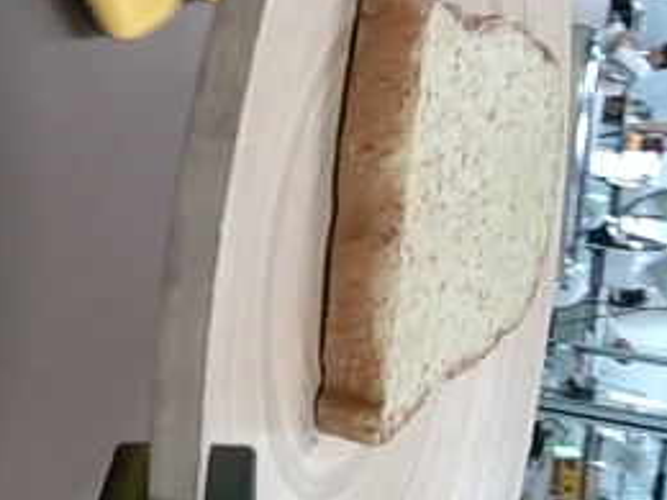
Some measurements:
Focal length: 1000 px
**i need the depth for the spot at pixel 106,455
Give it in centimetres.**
49.2cm

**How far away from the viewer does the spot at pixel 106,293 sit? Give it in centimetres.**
46.9cm

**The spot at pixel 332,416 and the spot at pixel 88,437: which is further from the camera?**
the spot at pixel 88,437

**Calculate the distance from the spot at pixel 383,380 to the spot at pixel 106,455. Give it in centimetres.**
28.5cm

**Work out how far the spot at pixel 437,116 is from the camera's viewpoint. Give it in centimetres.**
25.1cm

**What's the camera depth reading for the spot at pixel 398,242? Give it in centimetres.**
24.2cm

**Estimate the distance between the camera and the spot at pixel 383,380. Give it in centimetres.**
24.5cm

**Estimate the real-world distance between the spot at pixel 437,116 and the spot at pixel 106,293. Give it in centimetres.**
26.1cm

